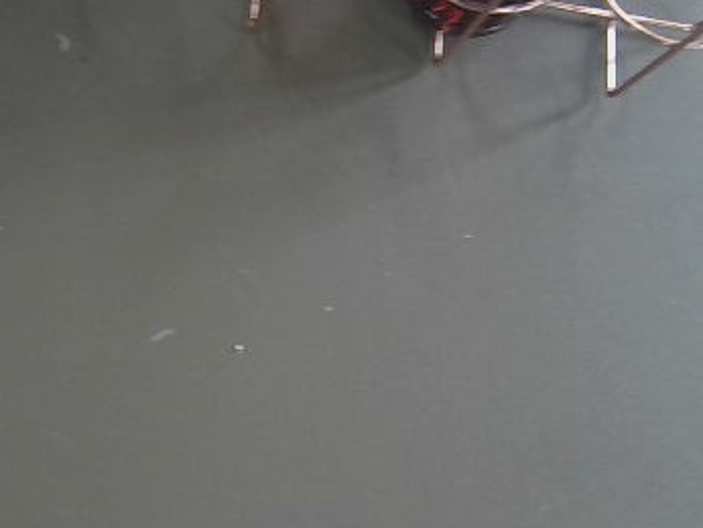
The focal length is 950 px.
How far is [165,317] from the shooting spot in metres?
0.393

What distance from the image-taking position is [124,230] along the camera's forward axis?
39.6cm

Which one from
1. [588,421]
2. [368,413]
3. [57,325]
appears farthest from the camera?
[588,421]

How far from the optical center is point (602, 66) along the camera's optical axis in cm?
47.9

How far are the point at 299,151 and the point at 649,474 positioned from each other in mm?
214

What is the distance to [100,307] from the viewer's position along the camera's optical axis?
386 mm

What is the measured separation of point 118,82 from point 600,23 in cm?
24.1

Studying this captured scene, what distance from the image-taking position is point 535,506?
42.0 cm

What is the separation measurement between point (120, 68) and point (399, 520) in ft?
0.756

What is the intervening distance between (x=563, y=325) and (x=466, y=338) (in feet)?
0.158

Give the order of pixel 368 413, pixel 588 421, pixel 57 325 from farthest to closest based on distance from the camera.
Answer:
pixel 588 421, pixel 368 413, pixel 57 325

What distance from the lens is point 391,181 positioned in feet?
1.426

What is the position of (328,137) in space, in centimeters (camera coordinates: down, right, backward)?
(-5.8, -1.1, -43.1)

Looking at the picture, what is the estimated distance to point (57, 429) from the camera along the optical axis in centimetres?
37.1

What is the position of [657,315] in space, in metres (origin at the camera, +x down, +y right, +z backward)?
(0.024, 0.143, -0.457)

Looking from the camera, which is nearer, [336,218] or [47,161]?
[47,161]

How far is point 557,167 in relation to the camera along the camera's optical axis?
460 millimetres

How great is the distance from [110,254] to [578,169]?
8.84 inches

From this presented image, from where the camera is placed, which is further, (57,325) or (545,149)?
(545,149)

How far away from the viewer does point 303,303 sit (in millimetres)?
411

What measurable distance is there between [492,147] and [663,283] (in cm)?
10.4

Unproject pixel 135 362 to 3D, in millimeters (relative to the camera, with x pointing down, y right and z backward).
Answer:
(41, -90, -386)

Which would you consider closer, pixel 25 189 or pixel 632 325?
pixel 25 189
